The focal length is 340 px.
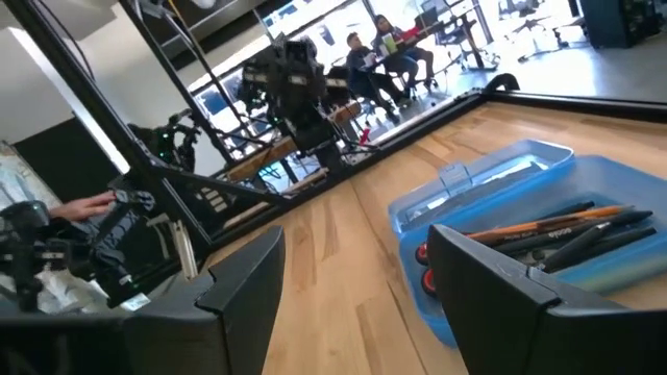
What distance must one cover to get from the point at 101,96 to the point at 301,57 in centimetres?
41.0

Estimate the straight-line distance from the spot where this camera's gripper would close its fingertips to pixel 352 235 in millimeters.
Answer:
413

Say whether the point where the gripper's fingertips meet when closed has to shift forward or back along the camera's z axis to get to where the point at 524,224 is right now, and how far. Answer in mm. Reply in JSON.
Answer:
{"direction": "forward", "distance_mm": 212}

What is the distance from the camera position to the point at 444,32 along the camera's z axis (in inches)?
135.80

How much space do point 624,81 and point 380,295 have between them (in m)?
3.012

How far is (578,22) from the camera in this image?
3.297 meters

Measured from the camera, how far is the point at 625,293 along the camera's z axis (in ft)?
0.787

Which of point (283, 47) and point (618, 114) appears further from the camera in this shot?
point (283, 47)

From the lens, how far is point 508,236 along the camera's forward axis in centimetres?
31.5

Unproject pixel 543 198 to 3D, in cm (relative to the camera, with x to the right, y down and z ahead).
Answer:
(22.8, 1.3, 36.3)

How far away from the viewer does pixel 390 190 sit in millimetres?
590

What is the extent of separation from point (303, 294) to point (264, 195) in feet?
1.175

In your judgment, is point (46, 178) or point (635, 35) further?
point (635, 35)

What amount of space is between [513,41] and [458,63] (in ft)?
2.198

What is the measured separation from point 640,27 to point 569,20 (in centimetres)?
70.3

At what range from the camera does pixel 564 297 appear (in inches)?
2.48

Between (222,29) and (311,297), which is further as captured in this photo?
(222,29)

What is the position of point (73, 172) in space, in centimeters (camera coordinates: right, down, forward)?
(-182.8, -9.8, 238.4)

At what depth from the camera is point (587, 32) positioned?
3.178 metres

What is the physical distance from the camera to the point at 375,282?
1.288ft

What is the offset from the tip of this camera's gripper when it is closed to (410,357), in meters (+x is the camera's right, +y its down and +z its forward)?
(0.055, 0.125, 0.174)

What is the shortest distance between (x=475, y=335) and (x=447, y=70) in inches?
153.00

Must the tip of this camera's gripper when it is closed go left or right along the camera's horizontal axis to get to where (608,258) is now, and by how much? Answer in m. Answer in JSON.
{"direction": "right", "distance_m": 0.182}

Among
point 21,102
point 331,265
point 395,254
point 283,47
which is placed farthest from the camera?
point 21,102

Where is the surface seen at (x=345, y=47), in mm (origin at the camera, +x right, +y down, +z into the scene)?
(137, -1373, 3352)

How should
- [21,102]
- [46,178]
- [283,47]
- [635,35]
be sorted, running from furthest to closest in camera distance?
1. [635,35]
2. [21,102]
3. [46,178]
4. [283,47]

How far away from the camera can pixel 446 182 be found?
498 millimetres
